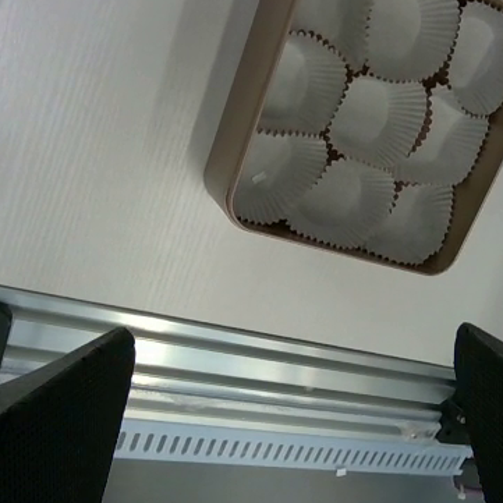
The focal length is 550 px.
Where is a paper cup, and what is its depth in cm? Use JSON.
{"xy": [415, 14], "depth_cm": 35.6}
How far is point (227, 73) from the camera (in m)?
0.34
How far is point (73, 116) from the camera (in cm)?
32.0
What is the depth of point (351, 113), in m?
0.38
